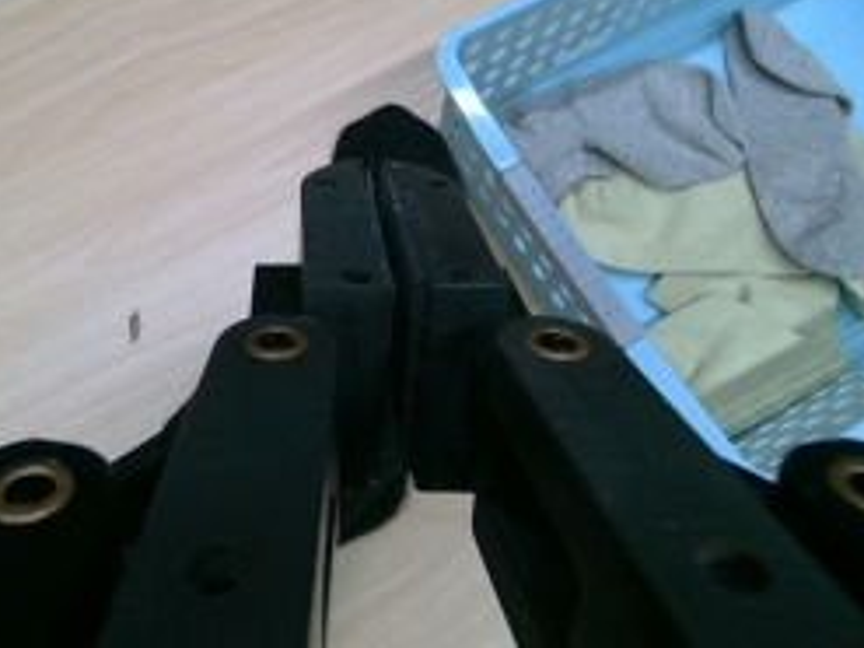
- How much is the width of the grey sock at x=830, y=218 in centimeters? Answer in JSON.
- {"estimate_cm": 4.8}
